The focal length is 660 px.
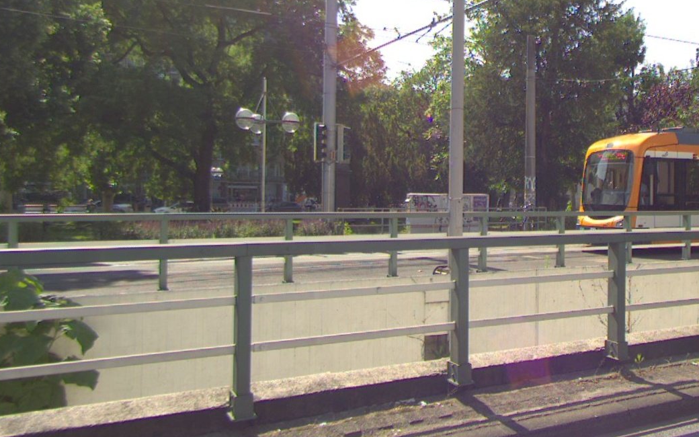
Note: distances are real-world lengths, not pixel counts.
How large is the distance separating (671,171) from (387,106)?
3606 cm

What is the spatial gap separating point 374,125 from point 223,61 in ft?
35.4

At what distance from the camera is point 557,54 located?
26.5 metres

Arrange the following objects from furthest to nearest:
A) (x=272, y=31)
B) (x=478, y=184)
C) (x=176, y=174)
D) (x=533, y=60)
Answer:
1. (x=176, y=174)
2. (x=272, y=31)
3. (x=533, y=60)
4. (x=478, y=184)

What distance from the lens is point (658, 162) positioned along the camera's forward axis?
16407 mm

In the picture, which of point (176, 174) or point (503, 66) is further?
point (176, 174)

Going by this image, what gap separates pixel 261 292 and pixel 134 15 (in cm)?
3409

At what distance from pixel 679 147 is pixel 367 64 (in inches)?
870

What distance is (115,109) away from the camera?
38.4m

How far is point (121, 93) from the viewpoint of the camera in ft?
103

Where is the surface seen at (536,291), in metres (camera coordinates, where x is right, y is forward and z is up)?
(2.92, 10.09, -1.11)

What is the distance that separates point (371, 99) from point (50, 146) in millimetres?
19884

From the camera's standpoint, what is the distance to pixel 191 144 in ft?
142

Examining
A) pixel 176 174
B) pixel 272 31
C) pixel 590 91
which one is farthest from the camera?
pixel 176 174

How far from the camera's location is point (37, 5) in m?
20.9

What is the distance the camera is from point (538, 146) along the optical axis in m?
29.3

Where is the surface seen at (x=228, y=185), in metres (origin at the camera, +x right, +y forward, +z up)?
(-12.41, 73.81, 3.48)

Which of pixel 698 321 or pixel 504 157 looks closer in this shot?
pixel 698 321

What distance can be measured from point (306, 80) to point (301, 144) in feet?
30.5

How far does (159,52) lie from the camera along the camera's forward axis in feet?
107

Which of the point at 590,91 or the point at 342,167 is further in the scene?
the point at 342,167

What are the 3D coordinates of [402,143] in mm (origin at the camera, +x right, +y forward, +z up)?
(4261, 51509, 5594)

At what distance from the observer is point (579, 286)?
10416mm
